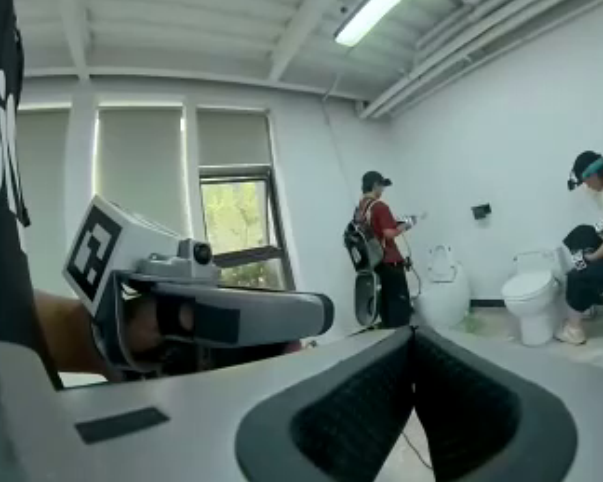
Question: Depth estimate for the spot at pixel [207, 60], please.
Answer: It's about 2393 millimetres away.

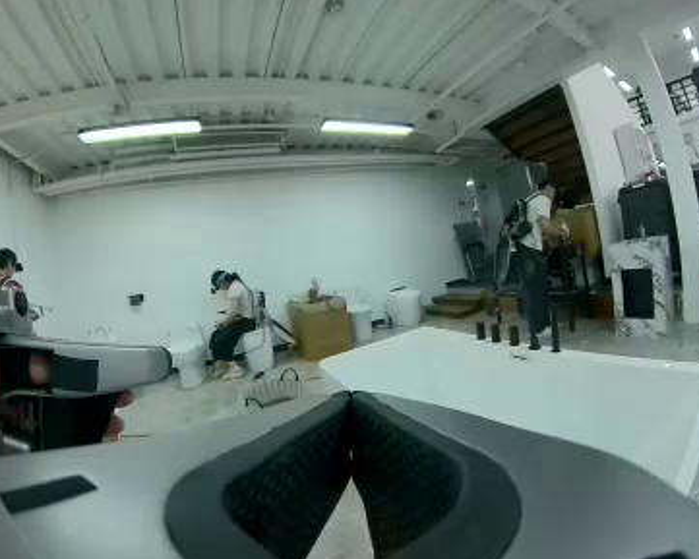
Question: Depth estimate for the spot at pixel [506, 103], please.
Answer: It's about 2938 millimetres away.

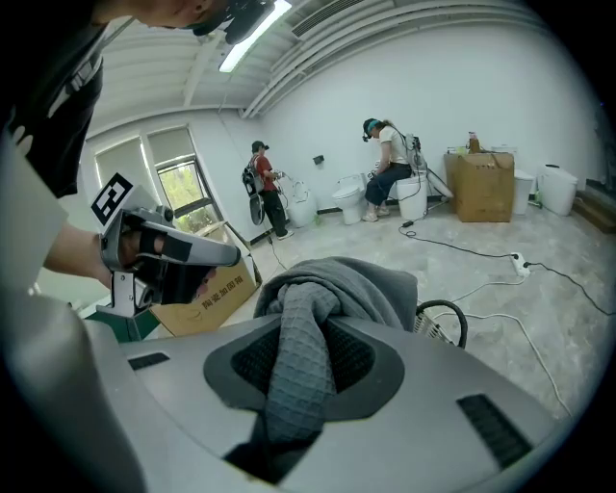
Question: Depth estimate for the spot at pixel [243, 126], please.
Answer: It's about 2326 millimetres away.

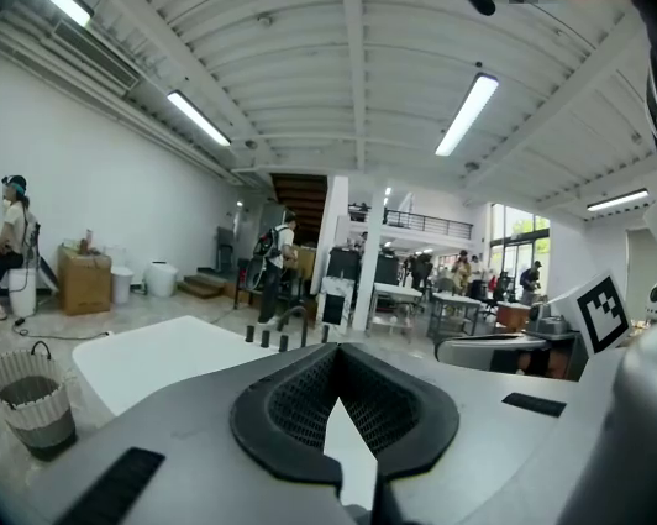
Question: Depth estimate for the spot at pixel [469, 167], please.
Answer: It's about 1899 millimetres away.

